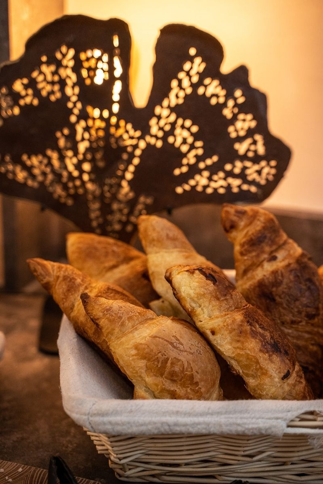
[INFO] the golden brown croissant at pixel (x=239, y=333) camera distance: 52.8 cm
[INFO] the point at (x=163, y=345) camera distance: 51.5 cm
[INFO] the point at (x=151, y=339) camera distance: 51.7 cm
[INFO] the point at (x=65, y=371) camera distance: 53.5 cm
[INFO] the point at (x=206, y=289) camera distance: 54.0 cm
